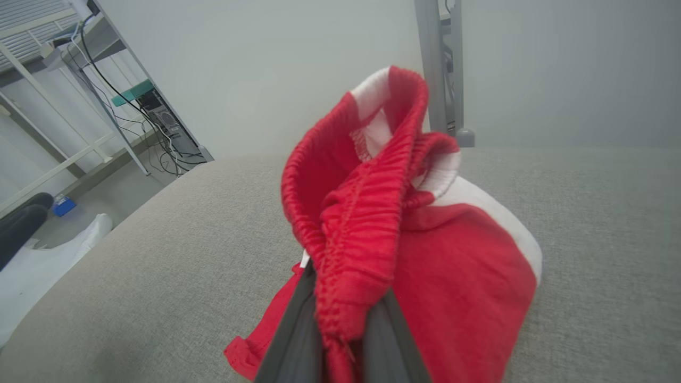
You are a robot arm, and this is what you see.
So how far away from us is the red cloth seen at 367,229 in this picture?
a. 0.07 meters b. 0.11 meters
a. 0.07 meters
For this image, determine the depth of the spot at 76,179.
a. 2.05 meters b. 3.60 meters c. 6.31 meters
a. 2.05 meters
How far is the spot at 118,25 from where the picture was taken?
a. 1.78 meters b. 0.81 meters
b. 0.81 meters
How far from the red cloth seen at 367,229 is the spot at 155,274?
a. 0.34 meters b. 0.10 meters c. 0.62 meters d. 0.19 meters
a. 0.34 meters
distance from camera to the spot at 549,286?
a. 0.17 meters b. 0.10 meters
a. 0.17 meters
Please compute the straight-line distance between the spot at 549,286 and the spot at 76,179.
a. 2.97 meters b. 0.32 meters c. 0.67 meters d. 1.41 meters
a. 2.97 meters
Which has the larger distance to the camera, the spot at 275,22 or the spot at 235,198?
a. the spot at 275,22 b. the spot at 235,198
a. the spot at 275,22
